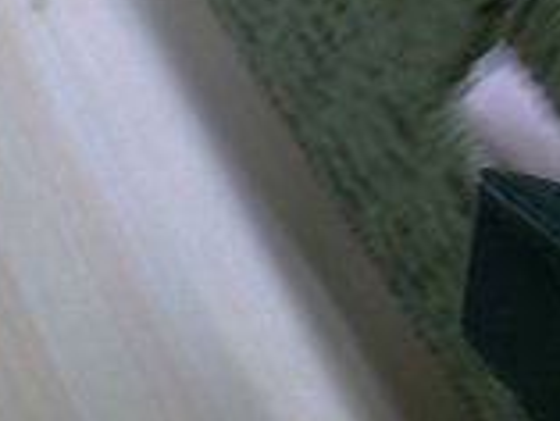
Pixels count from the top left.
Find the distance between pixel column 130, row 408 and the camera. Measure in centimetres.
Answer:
19.8 cm, roughly.
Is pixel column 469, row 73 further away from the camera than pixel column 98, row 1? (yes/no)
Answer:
no
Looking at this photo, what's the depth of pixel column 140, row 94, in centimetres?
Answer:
Around 22.2 cm.
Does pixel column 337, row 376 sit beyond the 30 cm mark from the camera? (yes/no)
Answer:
no
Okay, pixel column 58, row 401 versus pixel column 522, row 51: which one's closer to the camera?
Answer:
The nearer one is pixel column 522, row 51.
